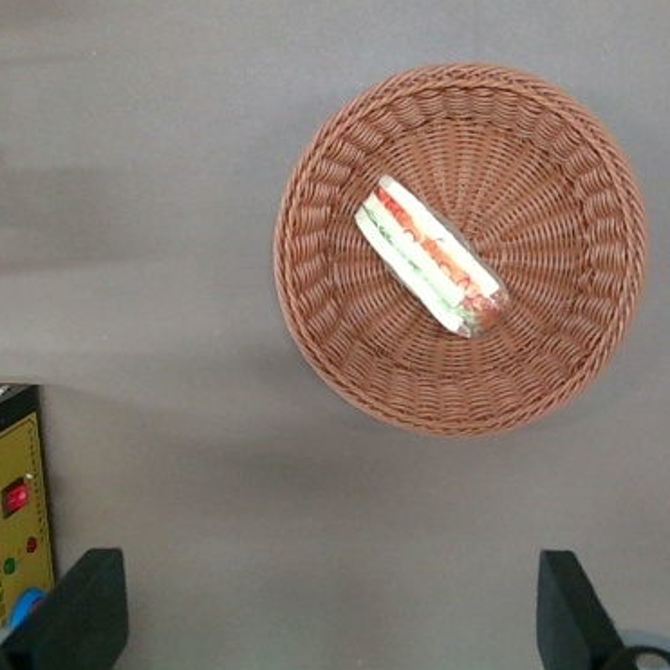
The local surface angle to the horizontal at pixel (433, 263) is 40°.
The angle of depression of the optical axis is 77°.
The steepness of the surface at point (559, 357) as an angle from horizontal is 49°.
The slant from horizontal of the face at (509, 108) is 62°.
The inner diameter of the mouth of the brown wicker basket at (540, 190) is 27.5 centimeters.
